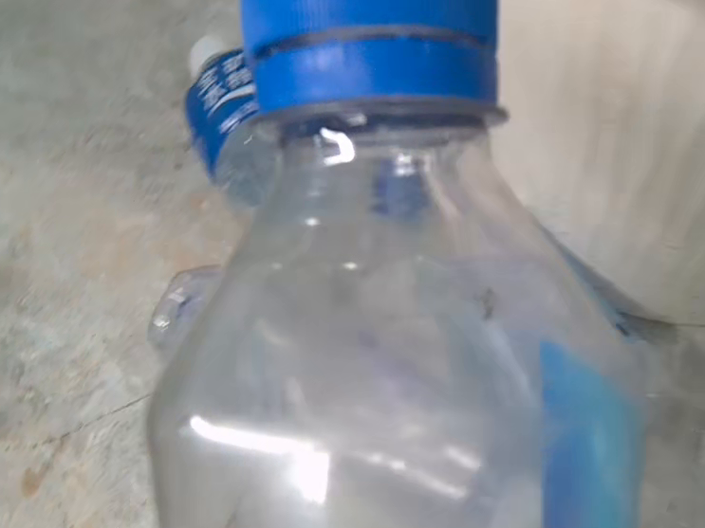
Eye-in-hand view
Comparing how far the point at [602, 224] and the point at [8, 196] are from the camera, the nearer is the point at [602, 224].
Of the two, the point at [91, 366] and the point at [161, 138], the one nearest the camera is the point at [91, 366].
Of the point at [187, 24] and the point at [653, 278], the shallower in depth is the point at [653, 278].
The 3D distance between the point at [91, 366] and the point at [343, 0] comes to 0.31 m.
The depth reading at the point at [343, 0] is 0.07 m.
